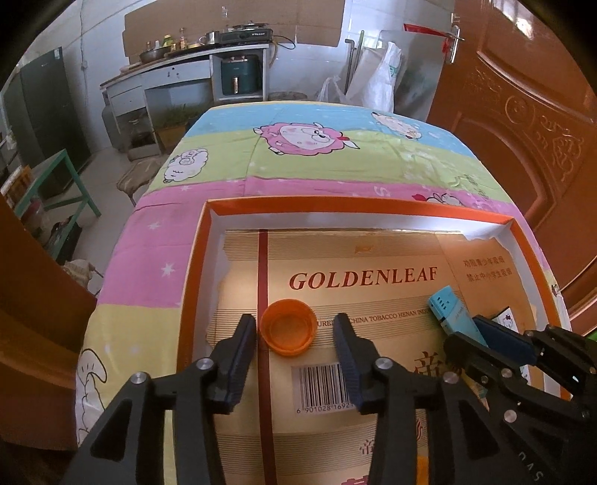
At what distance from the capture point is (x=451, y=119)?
585 mm

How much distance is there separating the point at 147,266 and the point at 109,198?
62.67 inches

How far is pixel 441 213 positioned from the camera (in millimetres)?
160

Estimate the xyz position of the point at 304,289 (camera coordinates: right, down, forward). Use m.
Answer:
(0.005, 0.018, 0.143)

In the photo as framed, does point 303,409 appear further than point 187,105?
No

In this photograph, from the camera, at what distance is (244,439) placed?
0.296ft

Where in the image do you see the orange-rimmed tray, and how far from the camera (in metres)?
(358, 206), 0.153 metres

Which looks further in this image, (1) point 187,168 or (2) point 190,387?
(1) point 187,168

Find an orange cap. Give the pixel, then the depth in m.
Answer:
(287, 331), 0.124 m

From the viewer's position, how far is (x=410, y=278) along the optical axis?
0.492 ft

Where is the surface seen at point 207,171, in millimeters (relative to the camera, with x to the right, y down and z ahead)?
(-93, -93, 215)

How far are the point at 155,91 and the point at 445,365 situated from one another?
190.5 cm

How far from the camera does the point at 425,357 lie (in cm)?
11.7

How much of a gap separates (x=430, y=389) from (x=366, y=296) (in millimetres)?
81

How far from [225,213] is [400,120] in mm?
404

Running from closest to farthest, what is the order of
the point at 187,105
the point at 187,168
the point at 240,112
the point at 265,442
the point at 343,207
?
the point at 265,442 → the point at 343,207 → the point at 187,168 → the point at 240,112 → the point at 187,105

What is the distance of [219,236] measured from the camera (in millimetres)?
156

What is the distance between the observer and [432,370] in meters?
0.112

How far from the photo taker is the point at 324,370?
114mm
